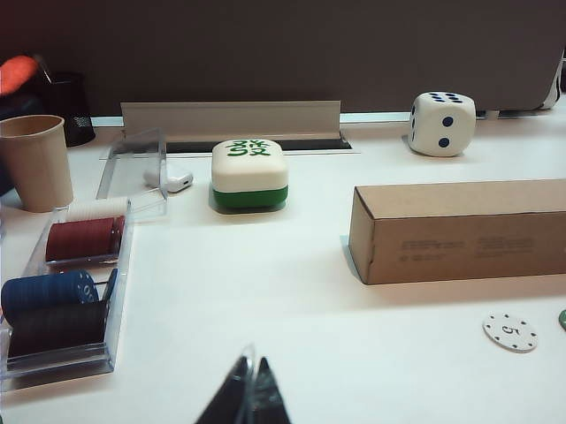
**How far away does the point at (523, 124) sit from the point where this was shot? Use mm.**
766 mm

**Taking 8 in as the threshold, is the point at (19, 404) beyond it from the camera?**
yes

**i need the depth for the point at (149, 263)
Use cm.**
37.6 cm

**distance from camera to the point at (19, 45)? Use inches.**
24.0 in

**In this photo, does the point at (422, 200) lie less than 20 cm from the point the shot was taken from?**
no

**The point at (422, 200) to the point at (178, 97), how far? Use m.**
0.487 m

